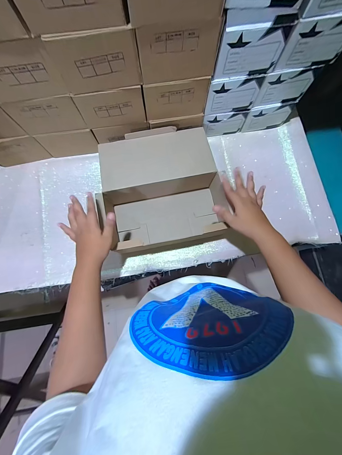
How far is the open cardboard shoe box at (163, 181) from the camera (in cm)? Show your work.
Opposite edges: (98, 203), (219, 174)
True span ≈ 31.8 cm
Span in pixels = √((219 − 98)² + (203 − 174)²) = 124 px
Focal length ≈ 200 px
Depth = focal length × true span ÷ span in pixels = 200 × 31.8 ÷ 124 = 51.3 cm
